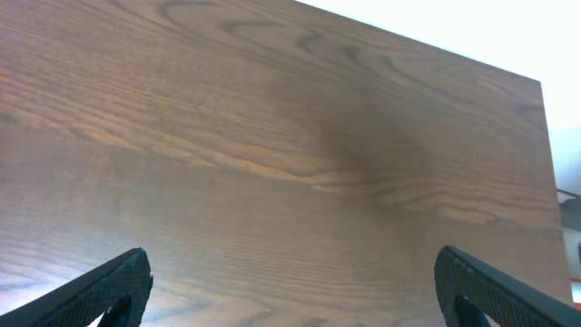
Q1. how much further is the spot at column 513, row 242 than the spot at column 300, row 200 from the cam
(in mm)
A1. 72 millimeters

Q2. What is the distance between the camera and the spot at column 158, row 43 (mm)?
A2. 463 millimeters

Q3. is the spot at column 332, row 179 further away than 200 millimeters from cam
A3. yes

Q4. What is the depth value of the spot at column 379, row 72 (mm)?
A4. 553 millimeters

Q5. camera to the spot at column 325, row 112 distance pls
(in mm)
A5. 501 millimeters

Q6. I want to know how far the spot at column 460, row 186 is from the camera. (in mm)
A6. 525 millimeters

